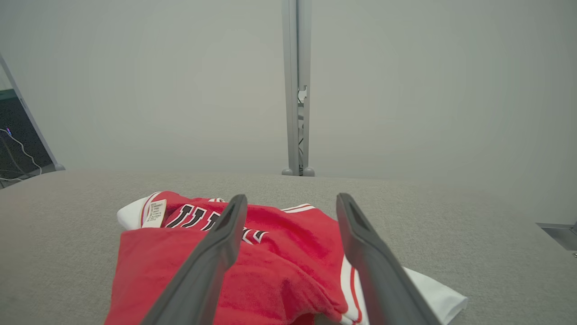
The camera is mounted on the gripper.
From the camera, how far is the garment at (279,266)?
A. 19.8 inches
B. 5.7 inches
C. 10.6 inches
B
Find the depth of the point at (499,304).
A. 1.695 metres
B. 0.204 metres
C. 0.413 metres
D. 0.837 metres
B
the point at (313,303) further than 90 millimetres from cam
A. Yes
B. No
A
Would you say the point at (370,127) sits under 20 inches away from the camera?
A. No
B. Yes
A
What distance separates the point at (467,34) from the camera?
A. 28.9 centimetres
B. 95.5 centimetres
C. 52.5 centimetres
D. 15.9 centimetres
C
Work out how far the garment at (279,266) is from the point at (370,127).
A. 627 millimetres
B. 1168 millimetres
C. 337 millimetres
A
